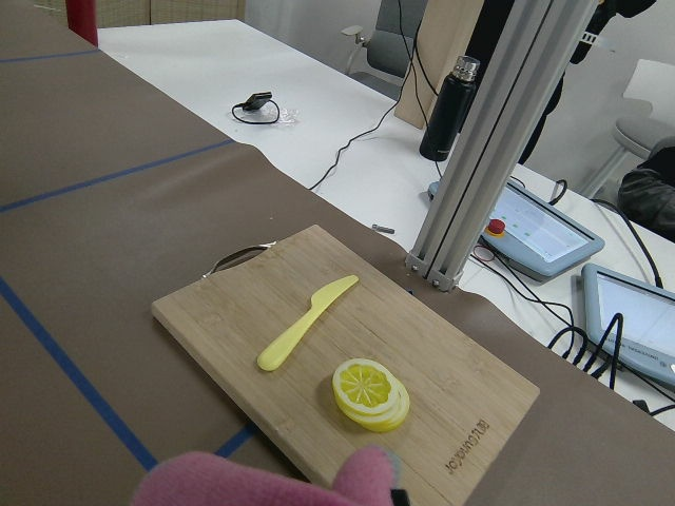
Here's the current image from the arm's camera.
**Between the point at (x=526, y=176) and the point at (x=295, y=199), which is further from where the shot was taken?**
The point at (x=526, y=176) is deeper.

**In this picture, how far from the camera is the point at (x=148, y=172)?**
The point at (x=148, y=172) sits about 26.6 inches away.

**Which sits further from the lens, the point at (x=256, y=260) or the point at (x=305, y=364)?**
The point at (x=256, y=260) is farther.

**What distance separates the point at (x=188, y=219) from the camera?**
Close to 24.3 inches.

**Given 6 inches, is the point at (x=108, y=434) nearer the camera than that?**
no

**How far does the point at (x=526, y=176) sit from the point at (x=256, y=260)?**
About 32.7 inches, straight-line.

